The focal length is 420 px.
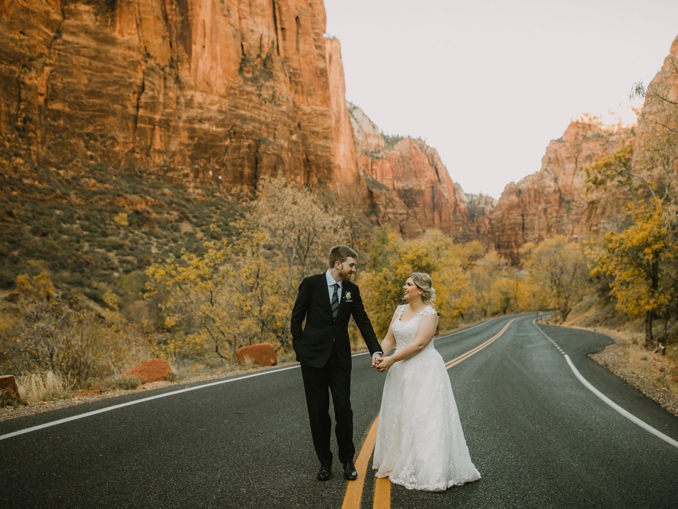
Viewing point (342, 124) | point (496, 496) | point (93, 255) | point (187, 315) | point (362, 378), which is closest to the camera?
point (496, 496)

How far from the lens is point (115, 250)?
3256 centimetres

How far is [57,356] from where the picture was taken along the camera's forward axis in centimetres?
925

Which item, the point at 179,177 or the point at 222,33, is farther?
the point at 222,33

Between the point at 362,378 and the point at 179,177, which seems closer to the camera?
the point at 362,378

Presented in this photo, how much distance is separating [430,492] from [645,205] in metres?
15.1

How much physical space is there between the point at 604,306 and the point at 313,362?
39.2m

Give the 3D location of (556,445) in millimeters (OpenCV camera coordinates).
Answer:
(2484, 2184, 4680)

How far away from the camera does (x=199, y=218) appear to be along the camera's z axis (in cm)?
4251

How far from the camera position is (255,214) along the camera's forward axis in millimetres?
20359

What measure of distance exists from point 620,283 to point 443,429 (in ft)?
51.5

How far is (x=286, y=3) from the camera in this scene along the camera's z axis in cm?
6848

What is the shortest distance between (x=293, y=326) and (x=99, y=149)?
48007 mm

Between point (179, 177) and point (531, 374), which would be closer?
point (531, 374)

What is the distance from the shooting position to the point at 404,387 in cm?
369

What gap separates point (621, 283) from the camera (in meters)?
16.9

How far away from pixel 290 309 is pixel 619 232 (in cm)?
1470

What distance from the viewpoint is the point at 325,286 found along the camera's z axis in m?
3.91

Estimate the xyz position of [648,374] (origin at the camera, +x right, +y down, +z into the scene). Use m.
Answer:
(7.89, 3.05, 10.39)

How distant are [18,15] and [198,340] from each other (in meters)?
45.6

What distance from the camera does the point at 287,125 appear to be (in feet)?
205

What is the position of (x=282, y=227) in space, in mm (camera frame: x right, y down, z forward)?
(-2456, -1172, 18218)

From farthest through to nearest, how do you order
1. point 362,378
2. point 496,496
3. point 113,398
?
point 362,378 → point 113,398 → point 496,496
